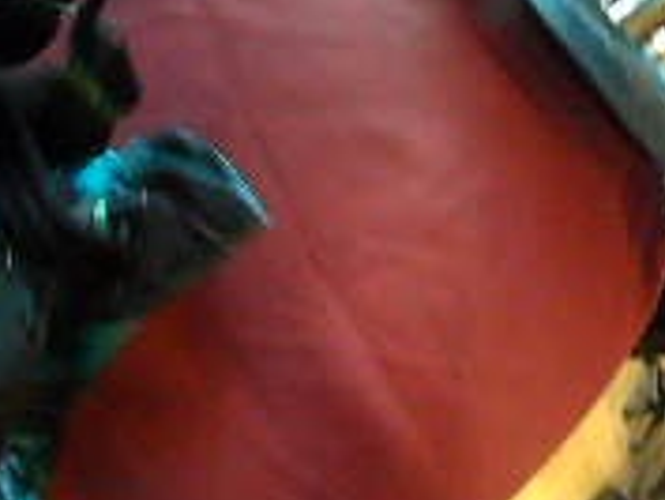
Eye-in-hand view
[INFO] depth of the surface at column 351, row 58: 19.2 centimetres
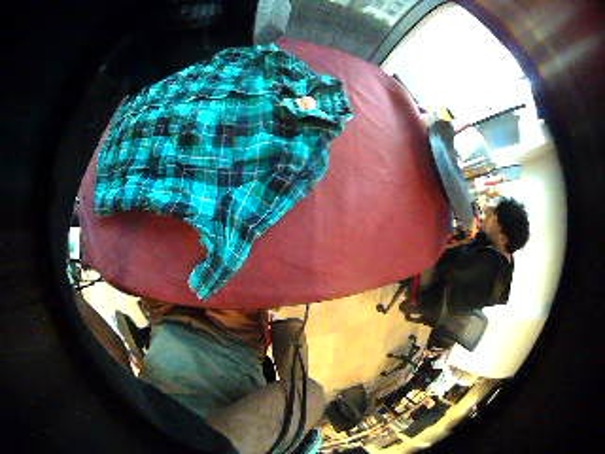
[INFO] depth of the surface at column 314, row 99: 26.7 centimetres
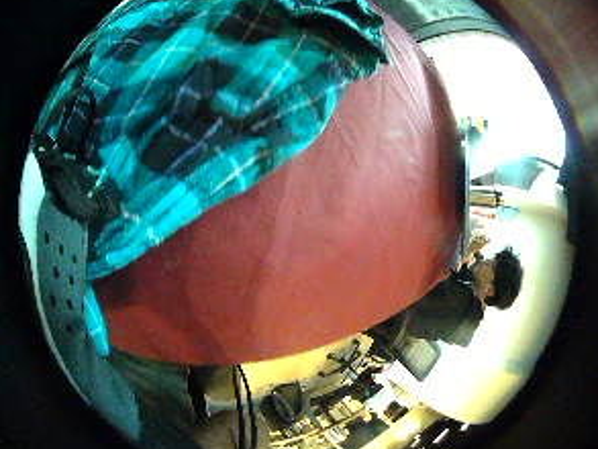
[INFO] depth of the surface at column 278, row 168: 9.3 centimetres
